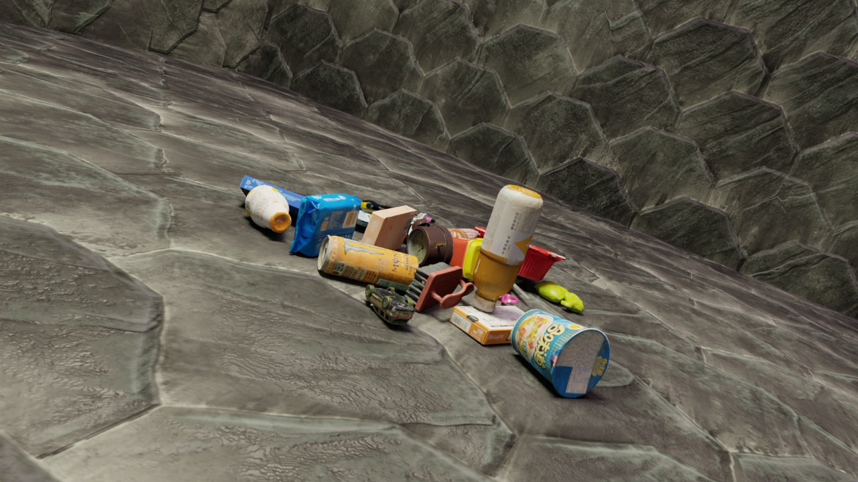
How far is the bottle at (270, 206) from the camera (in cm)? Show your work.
Edges: (268, 185), (268, 228)
Physical size ≈ 7.1 cm
Size in pixels = 228 - 185 = 43 px
Focal length ≈ 620 px
Depth = focal length * physical size / size in pixels = 620 * 7.1 / 43 = 102.4 cm
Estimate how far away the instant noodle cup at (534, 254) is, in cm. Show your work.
Edges: (474, 228), (565, 259)
Physical size ≈ 19.4 cm
Size in pixels = sqrt((565 - 474)^2 + (259 - 228)^2) = 96 px
Depth = focal length * physical size / size in pixels = 620 * 19.4 / 96 = 125.3 cm
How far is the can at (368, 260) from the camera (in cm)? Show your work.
Edges: (319, 252), (414, 274)
Physical size ≈ 14.8 cm
Size in pixels = sqrt((414 - 319)^2 + (274 - 252)^2) = 98 px
Depth = focal length * physical size / size in pixels = 620 * 14.8 / 98 = 93.6 cm
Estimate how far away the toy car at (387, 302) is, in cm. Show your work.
Edges: (365, 288), (412, 317)
Physical size ≈ 7.6 cm
Size in pixels = sqrt((412 - 365)^2 + (317 - 288)^2) = 55 px
Depth = focal length * physical size / size in pixels = 620 * 7.6 / 55 = 85.7 cm
